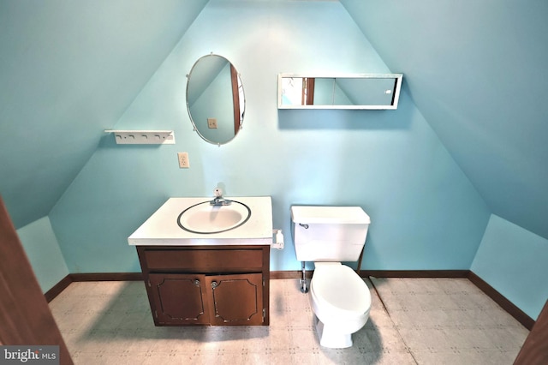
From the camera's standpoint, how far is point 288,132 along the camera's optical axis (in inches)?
60.9

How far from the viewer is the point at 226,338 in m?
1.44

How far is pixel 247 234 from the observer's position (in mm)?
1204

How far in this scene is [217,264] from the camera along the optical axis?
125 centimetres

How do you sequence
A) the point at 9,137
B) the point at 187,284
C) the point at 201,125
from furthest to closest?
1. the point at 201,125
2. the point at 187,284
3. the point at 9,137

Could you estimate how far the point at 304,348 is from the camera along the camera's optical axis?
1382 mm

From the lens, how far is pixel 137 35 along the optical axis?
1074 millimetres

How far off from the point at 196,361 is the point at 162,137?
1.45m

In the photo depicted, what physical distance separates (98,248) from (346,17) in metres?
2.51

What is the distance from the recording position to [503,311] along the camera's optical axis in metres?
1.63

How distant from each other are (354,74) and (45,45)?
143cm

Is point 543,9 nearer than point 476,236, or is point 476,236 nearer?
point 543,9

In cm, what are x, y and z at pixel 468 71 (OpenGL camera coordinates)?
(88, 50, -98)

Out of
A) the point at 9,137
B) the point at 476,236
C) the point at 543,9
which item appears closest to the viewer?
the point at 543,9

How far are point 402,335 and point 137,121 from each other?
7.62ft

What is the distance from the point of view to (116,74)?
1153 millimetres

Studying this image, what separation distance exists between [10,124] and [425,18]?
184cm

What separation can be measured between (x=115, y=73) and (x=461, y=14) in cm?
159

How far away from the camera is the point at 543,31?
2.25ft

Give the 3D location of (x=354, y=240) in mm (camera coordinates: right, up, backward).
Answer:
(576, -416, -1562)

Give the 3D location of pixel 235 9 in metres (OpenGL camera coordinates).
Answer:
(-0.23, 1.05, -1.32)

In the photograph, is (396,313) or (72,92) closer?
(72,92)

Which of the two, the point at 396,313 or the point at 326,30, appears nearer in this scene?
the point at 326,30
